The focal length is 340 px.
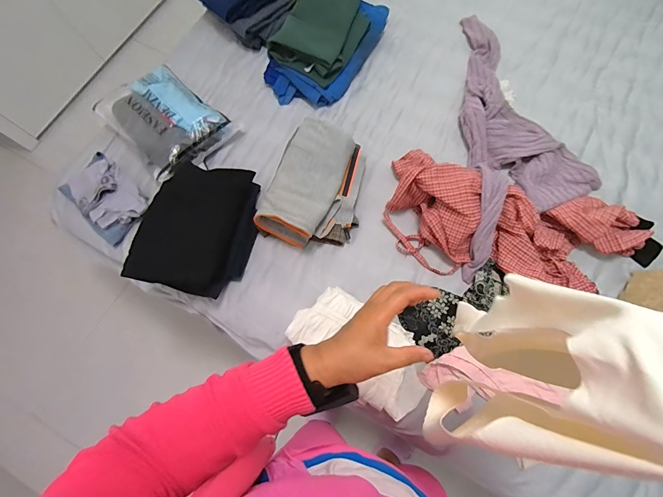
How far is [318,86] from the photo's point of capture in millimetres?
939

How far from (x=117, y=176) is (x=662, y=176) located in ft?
4.553

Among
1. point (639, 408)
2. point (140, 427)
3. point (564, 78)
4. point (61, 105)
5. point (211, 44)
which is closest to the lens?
point (639, 408)

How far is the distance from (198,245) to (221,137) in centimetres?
32.3

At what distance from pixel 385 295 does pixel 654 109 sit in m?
1.050

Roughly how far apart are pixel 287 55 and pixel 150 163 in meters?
0.458

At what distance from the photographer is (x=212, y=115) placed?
0.916 metres

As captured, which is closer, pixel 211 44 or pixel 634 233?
pixel 634 233

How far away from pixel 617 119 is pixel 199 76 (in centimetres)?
117.9

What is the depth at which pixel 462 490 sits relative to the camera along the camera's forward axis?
3.419 feet

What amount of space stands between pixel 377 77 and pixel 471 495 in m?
1.333

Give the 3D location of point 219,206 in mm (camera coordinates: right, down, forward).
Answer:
(-249, -94, 795)

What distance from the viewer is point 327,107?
965mm

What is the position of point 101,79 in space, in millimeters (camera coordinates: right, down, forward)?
(-1106, -816, 1772)

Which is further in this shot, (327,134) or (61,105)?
(61,105)

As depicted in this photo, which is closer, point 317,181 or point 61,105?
point 317,181

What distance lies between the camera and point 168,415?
326 millimetres

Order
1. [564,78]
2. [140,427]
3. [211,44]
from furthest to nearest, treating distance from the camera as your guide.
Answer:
[211,44] > [564,78] > [140,427]

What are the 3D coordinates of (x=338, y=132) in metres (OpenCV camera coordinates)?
(0.020, -0.263, 0.789)

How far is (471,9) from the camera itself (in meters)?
1.064

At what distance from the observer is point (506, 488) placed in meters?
0.653

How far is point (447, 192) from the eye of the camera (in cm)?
72.2

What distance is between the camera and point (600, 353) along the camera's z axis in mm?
163
